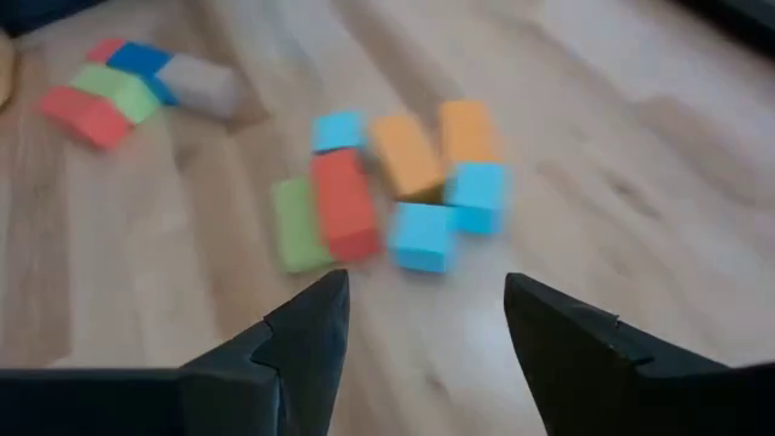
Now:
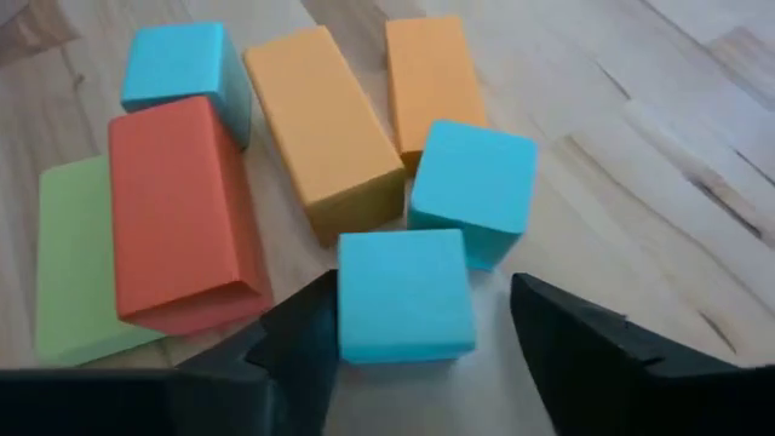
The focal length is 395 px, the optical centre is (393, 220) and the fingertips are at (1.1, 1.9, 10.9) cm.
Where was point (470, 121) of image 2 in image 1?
[482, 160]
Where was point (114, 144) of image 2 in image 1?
[314, 171]
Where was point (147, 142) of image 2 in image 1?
[329, 169]
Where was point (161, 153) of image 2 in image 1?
[336, 174]
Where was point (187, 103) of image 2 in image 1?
[345, 151]
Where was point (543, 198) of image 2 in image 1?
[523, 194]
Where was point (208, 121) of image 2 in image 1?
[356, 160]
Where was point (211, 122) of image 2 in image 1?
[357, 160]
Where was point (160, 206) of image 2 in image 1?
[337, 197]
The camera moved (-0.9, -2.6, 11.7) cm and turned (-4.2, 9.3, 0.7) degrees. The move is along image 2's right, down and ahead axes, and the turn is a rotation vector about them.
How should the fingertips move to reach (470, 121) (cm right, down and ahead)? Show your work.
Same point in image 1: (482, 160)
Lens distortion: small
With the camera's turn undone = (482, 160) rotated by (4.2, -9.3, -0.7) degrees = (416, 131)
Disparity in x = 416 - 470 = -54 px
Pixels from centre = 416 - 393 = 23 px
Depth = (focal length * move right - pixels from centre * move ahead) / disparity = (395 * (-0.9) - 23 * 11.7) / (-54) = (-355.5 - 269.1) / (-54) = -624.6 / (-54) = 11.6 cm
Right of the camera = (x - centre x) * depth / focal length = (470 - 393) * 11.6 / 395 = 2.3 cm
Down from the camera = (y - centre y) * depth / focal length = (121 - 220) * 11.6 / 395 = -2.9 cm
From the fingertips = (right, down, depth) - fingertips = (2.3, -2.9, 11.6) - (1.1, 1.9, 10.9) = (1.2, -4.8, 0.7) cm
Between the fingers? no
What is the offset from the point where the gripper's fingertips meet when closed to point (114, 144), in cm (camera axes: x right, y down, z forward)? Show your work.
Same point in image 1: (314, 171)
Lens distortion: small
With the camera's turn undone = (314, 171) rotated by (4.2, -9.3, -0.7) degrees = (242, 140)
Disparity in x = 242 - 114 = 128 px
Pixels from centre = 242 - 393 = -151 px
Depth = (focal length * move right - pixels from centre * move ahead) / disparity = (395 * (-0.9) - (-151) * 11.7) / 128 = (-355.5 - (-1766.7)) / 128 = 1411.2 / 128 = 11.0 cm
Right of the camera ~ -7.9 cm
Down from the camera ~ -2.2 cm
From the fingertips = (right, down, depth) - fingertips = (-7.9, -2.2, 11.0) - (1.1, 1.9, 10.9) = (-9.0, -4.1, 0.1) cm
Between the fingers? no
